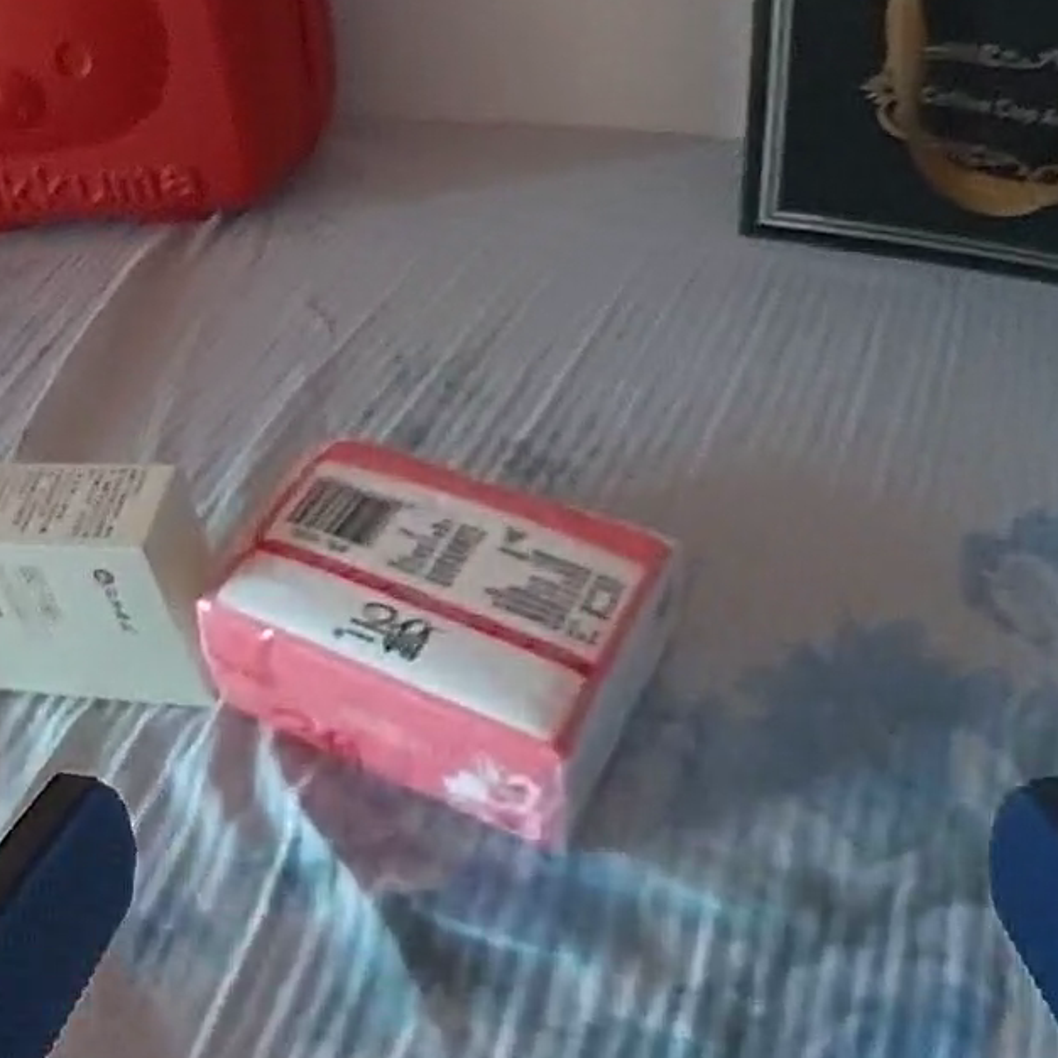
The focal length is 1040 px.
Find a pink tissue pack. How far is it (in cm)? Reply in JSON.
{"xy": [441, 638], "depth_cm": 25.7}
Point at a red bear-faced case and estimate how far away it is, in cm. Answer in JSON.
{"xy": [70, 12], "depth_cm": 42.3}
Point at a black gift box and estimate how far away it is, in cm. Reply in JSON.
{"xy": [1033, 105], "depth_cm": 41.3}
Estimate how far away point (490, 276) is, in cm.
48.5
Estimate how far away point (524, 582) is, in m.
0.270
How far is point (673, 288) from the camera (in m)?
0.472
